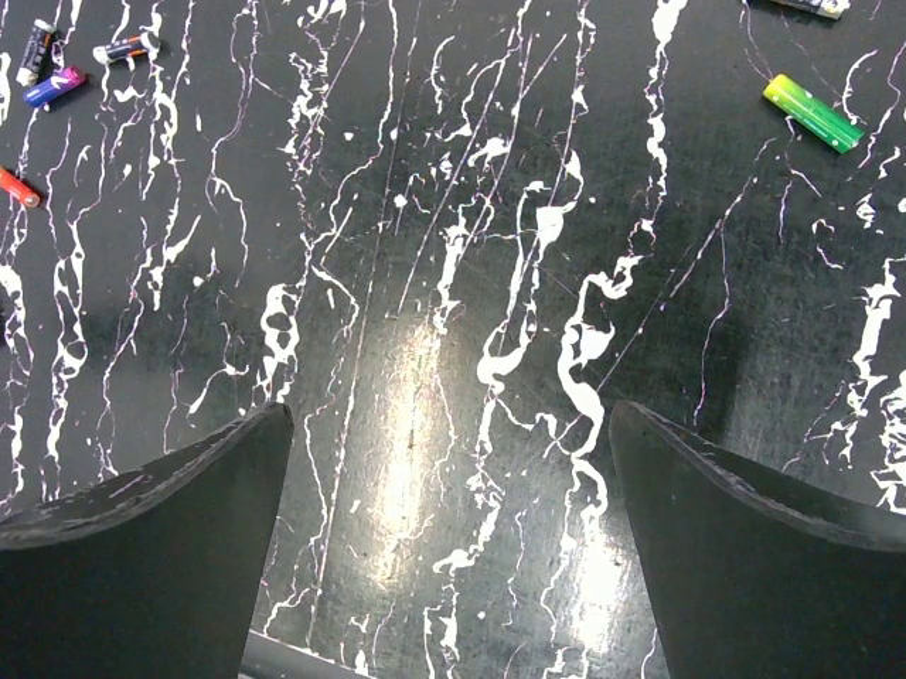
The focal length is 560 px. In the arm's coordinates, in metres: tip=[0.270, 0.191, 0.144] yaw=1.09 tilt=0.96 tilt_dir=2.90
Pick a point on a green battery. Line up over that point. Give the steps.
Green battery: at (838, 133)
Going straight down, the gripper lands at: (539, 397)
Error right in the image ≈ 0.130 m
Error up in the image ≈ 0.112 m
Image right, in the arm's axes = (cos(yaw), sin(yaw)) = (cos(1.09), sin(1.09)) = (0.462, 0.887)
Image up, in the arm's axes = (-sin(yaw), cos(yaw)) = (-0.887, 0.462)
Move = error right * image right + error up * image up = 0.130 * (0.462, 0.887) + 0.112 * (-0.887, 0.462) = (-0.039, 0.167) m
Goal = tip + move = (0.270, 0.191) + (-0.039, 0.167) = (0.231, 0.358) m
Length of the move = sqrt((-0.039)^2 + 0.167^2) = 0.171 m
Already lined up (within 0.02 m)? 0.171 >= 0.02, so no
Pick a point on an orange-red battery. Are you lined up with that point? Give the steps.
Orange-red battery: at (10, 184)
Going straight down, the gripper lands at: (539, 397)
Error right in the image ≈ -0.345 m
Error up in the image ≈ 0.139 m
Image right, in the arm's axes = (cos(yaw), sin(yaw)) = (cos(1.09), sin(1.09)) = (0.462, 0.887)
Image up, in the arm's axes = (-sin(yaw), cos(yaw)) = (-0.887, 0.462)
Move = error right * image right + error up * image up = -0.345 * (0.462, 0.887) + 0.139 * (-0.887, 0.462) = (-0.283, -0.242) m
Goal = tip + move = (0.270, 0.191) + (-0.283, -0.242) = (-0.013, -0.051) m
Length of the move = sqrt((-0.283)^2 + (-0.242)^2) = 0.372 m
Lined up (within 0.02 m)? 0.372 >= 0.02, so no
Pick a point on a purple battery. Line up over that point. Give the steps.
Purple battery: at (64, 81)
Going straight down, the gripper lands at: (539, 397)
Error right in the image ≈ -0.295 m
Error up in the image ≈ 0.200 m
Image right, in the arm's axes = (cos(yaw), sin(yaw)) = (cos(1.09), sin(1.09)) = (0.462, 0.887)
Image up, in the arm's axes = (-sin(yaw), cos(yaw)) = (-0.887, 0.462)
Move = error right * image right + error up * image up = -0.295 * (0.462, 0.887) + 0.200 * (-0.887, 0.462) = (-0.314, -0.169) m
Goal = tip + move = (0.270, 0.191) + (-0.314, -0.169) = (-0.044, 0.022) m
Length of the move = sqrt((-0.314)^2 + (-0.169)^2) = 0.357 m
Already lined up (within 0.02 m)? 0.357 >= 0.02, so no
